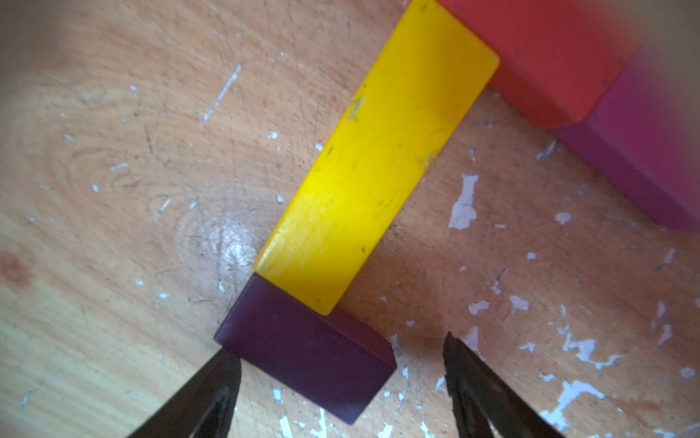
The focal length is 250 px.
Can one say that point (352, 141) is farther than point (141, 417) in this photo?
No

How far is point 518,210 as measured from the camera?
0.094 m

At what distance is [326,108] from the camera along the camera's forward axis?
87 millimetres

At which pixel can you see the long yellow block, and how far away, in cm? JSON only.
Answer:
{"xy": [374, 166], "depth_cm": 7.7}

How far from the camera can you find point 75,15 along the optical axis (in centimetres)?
8.1

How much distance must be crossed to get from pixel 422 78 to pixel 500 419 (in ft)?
0.295

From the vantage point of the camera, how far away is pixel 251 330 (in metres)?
0.085

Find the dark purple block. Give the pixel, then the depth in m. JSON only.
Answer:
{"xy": [303, 360], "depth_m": 0.087}

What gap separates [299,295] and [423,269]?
0.049m

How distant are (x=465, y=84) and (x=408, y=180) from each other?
0.101ft

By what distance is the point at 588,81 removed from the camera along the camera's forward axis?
0.071 m

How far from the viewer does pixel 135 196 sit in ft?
0.299

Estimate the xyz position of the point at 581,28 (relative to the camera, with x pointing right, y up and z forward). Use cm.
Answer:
(6.8, 4.9, 6.9)

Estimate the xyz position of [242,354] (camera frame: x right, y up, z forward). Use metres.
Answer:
(-0.035, -0.046, 0.086)

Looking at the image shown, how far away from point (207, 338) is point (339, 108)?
3.91 inches

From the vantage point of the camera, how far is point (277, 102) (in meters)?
0.086

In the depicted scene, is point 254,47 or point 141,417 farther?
point 141,417

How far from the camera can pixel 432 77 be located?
0.074 metres
